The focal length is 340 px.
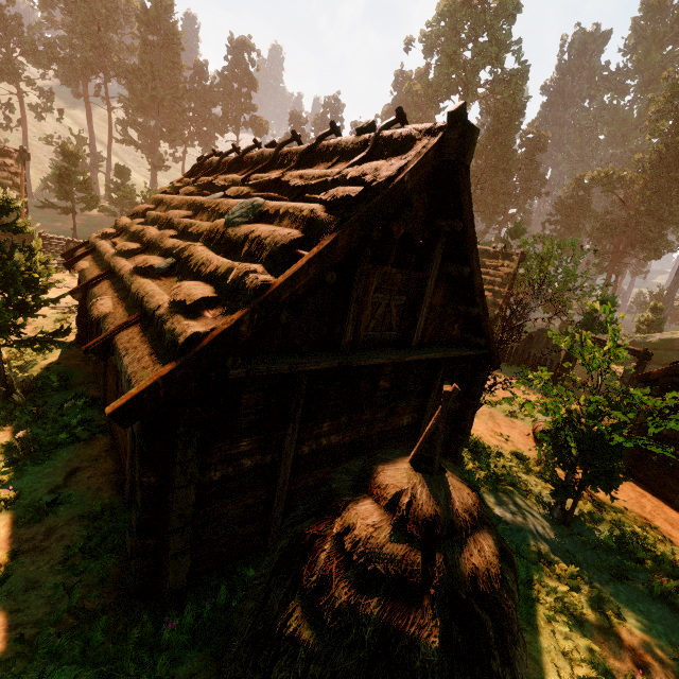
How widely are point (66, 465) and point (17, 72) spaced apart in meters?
56.4

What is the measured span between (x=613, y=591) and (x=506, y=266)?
2215 cm

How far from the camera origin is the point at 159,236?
27.2ft

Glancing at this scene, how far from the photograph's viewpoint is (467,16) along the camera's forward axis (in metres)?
47.7

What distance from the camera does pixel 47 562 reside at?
5312 millimetres

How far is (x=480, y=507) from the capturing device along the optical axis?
11.0 ft

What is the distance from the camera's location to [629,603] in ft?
22.5

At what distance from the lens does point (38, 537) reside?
568cm

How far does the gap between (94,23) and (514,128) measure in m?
62.0

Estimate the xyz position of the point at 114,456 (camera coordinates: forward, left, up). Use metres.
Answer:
(7.83, 5.20, -2.70)

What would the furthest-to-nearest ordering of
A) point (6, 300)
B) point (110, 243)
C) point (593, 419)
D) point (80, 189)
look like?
point (80, 189)
point (110, 243)
point (6, 300)
point (593, 419)

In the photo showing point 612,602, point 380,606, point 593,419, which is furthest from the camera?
point 593,419

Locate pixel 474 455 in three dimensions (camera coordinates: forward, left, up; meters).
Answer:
(10.95, -4.36, -3.75)

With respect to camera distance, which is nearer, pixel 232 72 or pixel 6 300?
pixel 6 300

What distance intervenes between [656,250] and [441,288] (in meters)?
53.5

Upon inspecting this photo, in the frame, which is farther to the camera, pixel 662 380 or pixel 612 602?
pixel 662 380

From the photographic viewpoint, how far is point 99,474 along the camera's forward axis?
7.24m

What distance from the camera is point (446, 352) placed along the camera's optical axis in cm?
785

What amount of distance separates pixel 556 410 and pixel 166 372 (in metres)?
7.99

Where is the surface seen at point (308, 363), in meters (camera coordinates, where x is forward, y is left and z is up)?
(5.32, 0.49, -0.37)

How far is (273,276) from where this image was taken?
4.75 m

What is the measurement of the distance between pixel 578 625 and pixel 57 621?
8340 mm

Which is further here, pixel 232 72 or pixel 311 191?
pixel 232 72
